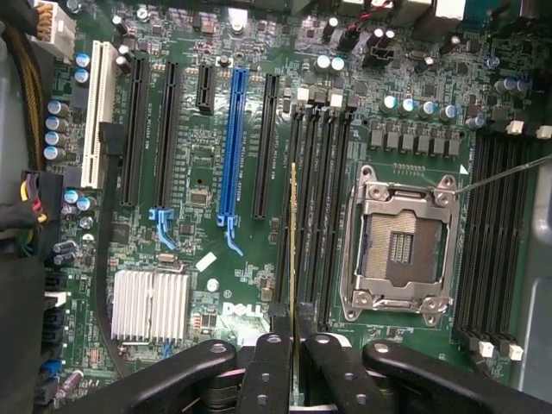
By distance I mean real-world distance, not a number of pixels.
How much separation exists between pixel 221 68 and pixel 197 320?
162mm

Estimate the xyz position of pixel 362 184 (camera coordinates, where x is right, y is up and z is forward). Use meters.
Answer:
(0.057, 0.018, 0.222)

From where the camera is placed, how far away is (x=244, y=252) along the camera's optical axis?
22.0 cm

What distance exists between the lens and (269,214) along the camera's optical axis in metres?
0.220

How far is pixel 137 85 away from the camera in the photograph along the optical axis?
205 mm

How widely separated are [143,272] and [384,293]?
0.507ft

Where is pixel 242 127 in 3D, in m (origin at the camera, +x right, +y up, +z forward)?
(-0.020, 0.053, 0.213)

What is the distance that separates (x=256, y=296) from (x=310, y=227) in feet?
0.188

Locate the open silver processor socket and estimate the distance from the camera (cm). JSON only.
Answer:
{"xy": [405, 246], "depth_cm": 22.6}

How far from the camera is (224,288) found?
22.0 cm

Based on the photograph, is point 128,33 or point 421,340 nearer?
point 128,33

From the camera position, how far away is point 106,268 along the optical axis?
0.695 ft

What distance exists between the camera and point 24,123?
19.8 centimetres

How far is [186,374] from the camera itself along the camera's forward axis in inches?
3.42

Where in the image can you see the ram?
(293,234)

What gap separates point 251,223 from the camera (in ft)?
0.721

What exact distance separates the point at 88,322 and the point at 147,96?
149mm
